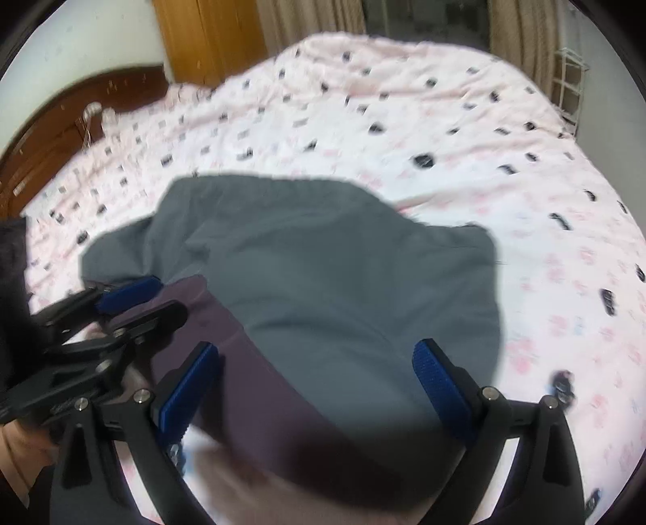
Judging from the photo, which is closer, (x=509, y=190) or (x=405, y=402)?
(x=405, y=402)

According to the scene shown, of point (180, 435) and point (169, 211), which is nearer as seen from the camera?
point (180, 435)

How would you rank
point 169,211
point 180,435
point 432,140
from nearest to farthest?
point 180,435, point 169,211, point 432,140

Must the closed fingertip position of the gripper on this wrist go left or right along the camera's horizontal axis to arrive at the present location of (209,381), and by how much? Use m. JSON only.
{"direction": "left", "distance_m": 0.050}

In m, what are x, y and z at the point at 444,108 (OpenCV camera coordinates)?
(0.272, -0.349, 0.394)

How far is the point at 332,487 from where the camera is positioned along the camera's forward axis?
81 millimetres

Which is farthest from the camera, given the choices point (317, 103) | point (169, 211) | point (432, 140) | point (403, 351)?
point (317, 103)

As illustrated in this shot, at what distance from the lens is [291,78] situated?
579 mm

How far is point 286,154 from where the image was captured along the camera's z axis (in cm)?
33.1

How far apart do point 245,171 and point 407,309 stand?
0.292 meters

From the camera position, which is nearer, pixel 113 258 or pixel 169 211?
pixel 113 258

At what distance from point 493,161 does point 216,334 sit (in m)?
0.385

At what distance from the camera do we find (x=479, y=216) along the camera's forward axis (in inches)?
7.73

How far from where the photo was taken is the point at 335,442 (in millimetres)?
93

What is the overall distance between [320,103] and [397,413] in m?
0.645

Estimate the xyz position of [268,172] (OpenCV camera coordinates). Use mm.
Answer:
(-63, -131, 304)

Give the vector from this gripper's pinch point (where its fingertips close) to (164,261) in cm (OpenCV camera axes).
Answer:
(-13.2, -4.6, 5.7)

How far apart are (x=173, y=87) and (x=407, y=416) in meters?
1.537

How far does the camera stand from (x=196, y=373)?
0.087 metres

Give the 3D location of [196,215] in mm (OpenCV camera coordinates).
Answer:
(-108, -52, 204)

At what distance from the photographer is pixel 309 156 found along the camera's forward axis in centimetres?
30.8

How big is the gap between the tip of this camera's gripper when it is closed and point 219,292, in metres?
0.065

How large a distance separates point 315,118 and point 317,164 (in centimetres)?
21.8

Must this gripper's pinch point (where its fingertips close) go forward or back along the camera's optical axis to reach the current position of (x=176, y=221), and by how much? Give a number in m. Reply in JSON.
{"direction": "forward", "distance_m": 0.077}

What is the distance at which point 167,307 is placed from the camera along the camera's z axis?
0.132m

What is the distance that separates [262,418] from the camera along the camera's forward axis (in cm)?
10.2

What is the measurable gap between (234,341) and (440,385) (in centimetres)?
10.0
